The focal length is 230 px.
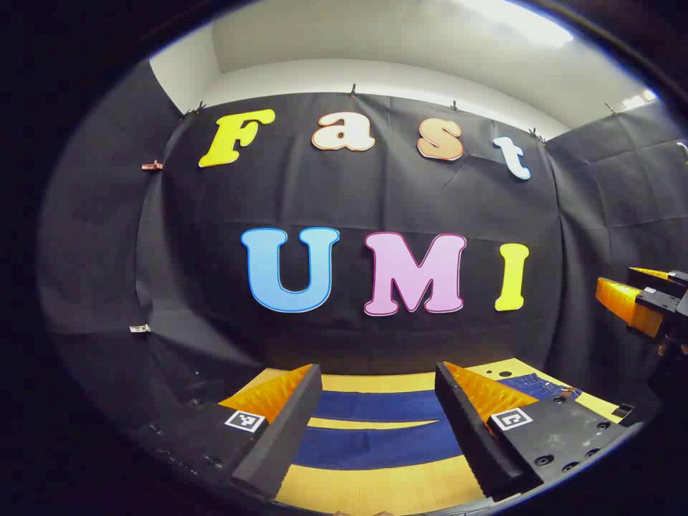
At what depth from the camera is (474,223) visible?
2.545ft

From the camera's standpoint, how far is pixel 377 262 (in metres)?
0.795

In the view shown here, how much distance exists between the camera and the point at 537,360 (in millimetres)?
732

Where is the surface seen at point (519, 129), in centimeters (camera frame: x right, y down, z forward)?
(90.7, -82.1, 77.6)

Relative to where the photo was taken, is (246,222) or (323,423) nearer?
(323,423)

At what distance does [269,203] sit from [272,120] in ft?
1.480

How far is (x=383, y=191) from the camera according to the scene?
0.802m

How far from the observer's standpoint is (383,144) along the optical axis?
2.653 ft

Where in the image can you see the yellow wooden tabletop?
(378, 491)

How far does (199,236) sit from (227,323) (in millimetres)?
412

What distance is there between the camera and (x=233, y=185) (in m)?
0.801

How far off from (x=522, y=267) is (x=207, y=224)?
1.322m

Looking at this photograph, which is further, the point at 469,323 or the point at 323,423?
the point at 469,323

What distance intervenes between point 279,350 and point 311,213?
0.612 meters

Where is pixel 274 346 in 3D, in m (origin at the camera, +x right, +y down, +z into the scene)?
(-0.291, 0.394, 0.828)

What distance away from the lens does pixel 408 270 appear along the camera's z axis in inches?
30.92

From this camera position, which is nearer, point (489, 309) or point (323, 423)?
point (323, 423)

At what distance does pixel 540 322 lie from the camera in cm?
73.8
